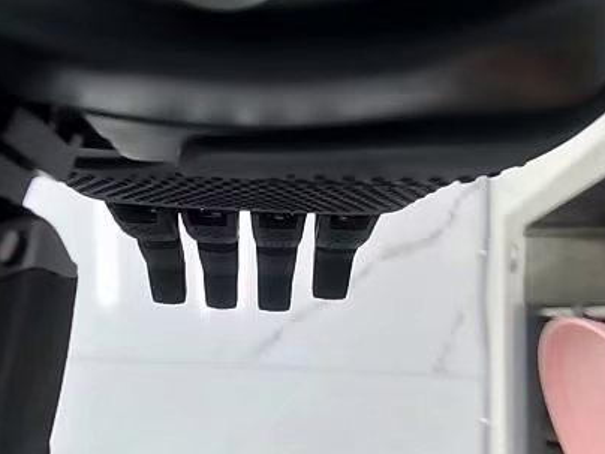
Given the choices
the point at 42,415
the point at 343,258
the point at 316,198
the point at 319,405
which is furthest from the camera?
the point at 319,405

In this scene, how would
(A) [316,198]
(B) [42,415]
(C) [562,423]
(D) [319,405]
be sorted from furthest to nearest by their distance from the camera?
(D) [319,405] → (C) [562,423] → (A) [316,198] → (B) [42,415]

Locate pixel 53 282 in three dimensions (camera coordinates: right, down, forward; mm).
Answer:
(-39, 9, 67)

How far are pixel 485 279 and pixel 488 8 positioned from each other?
0.62 meters

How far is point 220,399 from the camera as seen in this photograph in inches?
24.19

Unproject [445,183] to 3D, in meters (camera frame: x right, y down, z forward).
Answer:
(0.022, -0.006, 0.074)

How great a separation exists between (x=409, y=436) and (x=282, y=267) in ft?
1.74

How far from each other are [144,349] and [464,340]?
0.45m

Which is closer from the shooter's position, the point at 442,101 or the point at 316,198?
the point at 442,101

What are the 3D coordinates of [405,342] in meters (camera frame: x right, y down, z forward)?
(0.140, 0.160, 0.621)

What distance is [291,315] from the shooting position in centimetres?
63.4

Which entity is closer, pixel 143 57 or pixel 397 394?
pixel 143 57

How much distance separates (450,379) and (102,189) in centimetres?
61.3

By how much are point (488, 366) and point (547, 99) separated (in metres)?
0.62

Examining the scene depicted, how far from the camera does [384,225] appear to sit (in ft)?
2.12

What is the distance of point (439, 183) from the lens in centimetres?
7.3

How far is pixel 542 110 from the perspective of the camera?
60 mm

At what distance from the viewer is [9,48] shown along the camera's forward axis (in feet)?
0.15

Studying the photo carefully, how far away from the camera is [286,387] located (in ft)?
2.02

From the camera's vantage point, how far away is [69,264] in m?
0.07

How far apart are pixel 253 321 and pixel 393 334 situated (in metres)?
0.20

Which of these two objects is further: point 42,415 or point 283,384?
point 283,384

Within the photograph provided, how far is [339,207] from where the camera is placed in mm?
99
